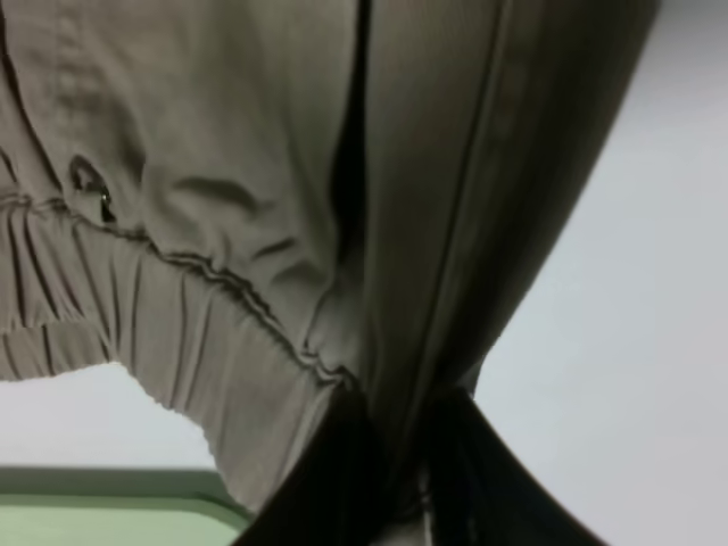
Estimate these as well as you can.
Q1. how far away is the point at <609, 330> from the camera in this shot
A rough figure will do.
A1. 9 in.

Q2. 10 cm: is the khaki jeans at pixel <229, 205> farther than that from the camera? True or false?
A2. True.

